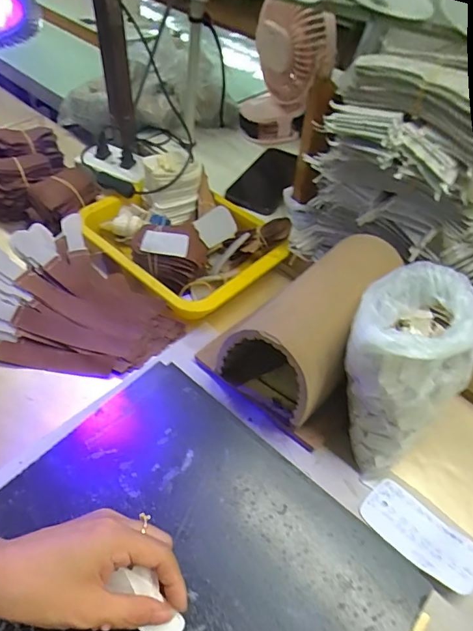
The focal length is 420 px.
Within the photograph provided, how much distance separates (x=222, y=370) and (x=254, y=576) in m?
0.207

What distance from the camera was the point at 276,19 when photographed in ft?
2.187

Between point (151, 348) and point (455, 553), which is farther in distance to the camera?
point (151, 348)

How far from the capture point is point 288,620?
288mm

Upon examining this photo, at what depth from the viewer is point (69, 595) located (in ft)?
0.758

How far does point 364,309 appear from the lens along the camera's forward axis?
1.225ft

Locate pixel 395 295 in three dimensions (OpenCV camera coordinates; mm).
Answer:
(140, -16, 383)

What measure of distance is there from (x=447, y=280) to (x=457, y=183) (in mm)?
100

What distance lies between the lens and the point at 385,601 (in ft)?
0.988

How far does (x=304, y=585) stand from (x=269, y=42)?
2.443 feet

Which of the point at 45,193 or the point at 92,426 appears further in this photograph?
the point at 45,193

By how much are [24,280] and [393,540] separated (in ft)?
1.583

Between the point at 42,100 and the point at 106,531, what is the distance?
932 mm

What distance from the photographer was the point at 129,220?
58.7 cm

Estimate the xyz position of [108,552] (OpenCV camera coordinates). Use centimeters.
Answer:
(-7.9, 14.7, 24.8)

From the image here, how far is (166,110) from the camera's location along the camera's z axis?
0.736 m

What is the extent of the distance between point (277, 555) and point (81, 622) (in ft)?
0.489

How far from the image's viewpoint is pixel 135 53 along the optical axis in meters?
0.718

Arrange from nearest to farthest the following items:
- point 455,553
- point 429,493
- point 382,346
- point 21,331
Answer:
point 382,346, point 455,553, point 429,493, point 21,331

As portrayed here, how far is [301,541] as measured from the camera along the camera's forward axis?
32.4 cm

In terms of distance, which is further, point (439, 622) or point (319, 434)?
point (319, 434)

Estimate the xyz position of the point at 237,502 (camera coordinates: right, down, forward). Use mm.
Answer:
(1, 156, 341)

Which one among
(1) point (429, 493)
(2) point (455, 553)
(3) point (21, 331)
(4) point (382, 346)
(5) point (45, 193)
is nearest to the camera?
(4) point (382, 346)
